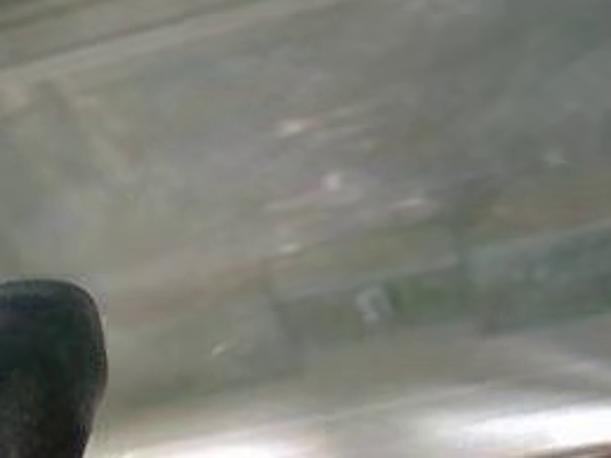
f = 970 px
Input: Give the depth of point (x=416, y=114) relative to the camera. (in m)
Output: Roughly 0.454 m.
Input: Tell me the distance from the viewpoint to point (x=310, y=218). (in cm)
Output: Roughly 49.2 cm.
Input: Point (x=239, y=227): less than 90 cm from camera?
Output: Yes.
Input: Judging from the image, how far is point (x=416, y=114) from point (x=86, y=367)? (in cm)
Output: Roughly 37.5 cm.
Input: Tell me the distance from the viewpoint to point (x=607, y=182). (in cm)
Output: Roughly 47.3 cm.
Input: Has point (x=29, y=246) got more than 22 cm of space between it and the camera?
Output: Yes.
